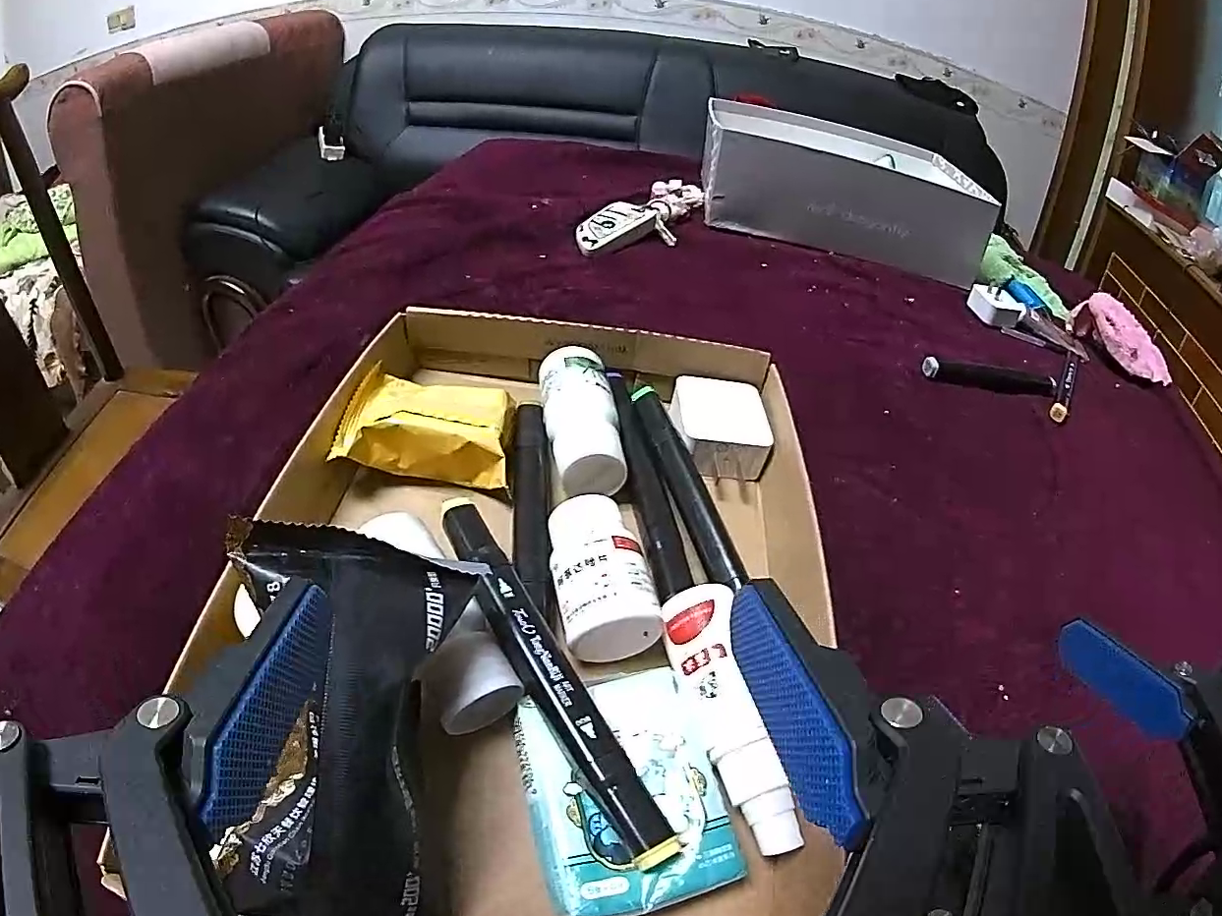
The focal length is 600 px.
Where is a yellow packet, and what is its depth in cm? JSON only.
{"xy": [403, 428], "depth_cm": 24.9}
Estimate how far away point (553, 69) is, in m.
1.303
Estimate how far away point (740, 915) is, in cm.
13.3
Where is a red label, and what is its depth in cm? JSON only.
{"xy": [687, 623], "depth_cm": 18.9}
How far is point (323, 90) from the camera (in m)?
1.489
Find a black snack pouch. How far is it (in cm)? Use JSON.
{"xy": [337, 863], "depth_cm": 11.2}
